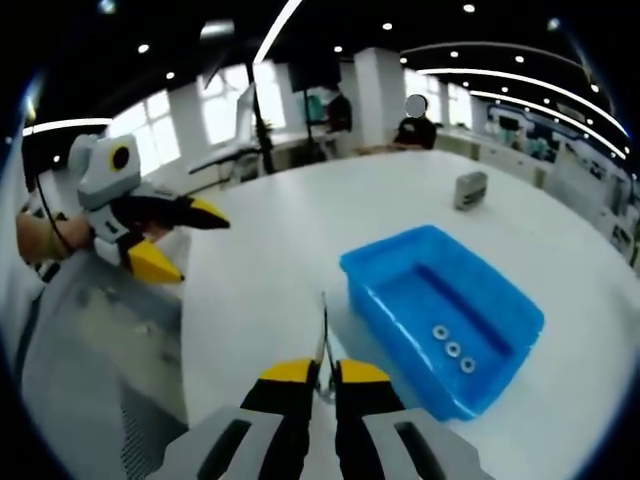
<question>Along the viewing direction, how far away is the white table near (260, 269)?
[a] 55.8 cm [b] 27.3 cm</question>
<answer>b</answer>
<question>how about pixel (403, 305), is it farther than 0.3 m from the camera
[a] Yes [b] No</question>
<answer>b</answer>
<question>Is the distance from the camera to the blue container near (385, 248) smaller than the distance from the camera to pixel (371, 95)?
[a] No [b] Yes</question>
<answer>b</answer>
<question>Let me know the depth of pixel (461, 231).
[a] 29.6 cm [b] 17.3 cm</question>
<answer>a</answer>
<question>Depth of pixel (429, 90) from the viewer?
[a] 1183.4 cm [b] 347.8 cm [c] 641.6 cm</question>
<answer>b</answer>
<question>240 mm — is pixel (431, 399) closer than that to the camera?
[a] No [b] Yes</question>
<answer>b</answer>
